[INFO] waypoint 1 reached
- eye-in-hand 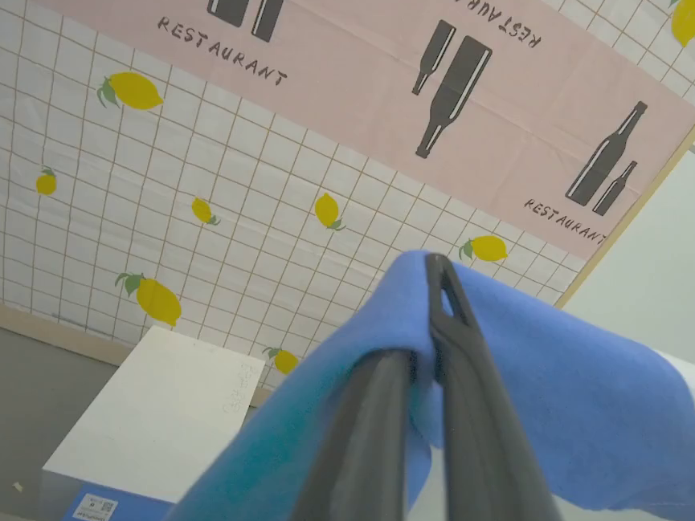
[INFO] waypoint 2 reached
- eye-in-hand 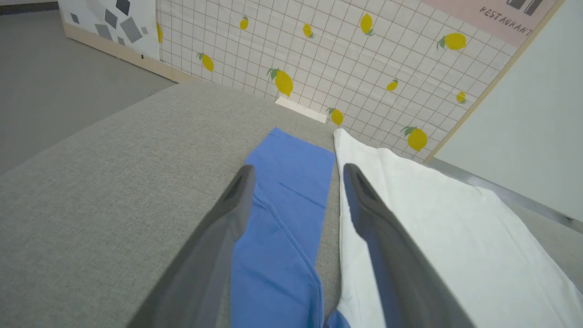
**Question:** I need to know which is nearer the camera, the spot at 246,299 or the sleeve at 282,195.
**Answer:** the spot at 246,299

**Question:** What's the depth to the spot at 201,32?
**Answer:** 87.2 centimeters

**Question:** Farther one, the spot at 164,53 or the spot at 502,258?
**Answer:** the spot at 164,53

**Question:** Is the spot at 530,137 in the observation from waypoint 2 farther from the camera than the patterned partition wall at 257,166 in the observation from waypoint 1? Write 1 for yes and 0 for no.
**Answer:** 1

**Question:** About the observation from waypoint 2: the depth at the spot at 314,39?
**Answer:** 78.9 centimeters

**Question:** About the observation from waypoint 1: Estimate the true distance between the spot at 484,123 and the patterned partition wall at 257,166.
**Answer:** 34.9 centimeters

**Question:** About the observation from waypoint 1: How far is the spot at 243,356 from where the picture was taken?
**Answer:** 81.4 centimeters

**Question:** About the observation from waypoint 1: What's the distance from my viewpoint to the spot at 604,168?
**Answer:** 57.6 centimeters

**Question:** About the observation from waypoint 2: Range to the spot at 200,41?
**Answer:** 89.4 centimeters

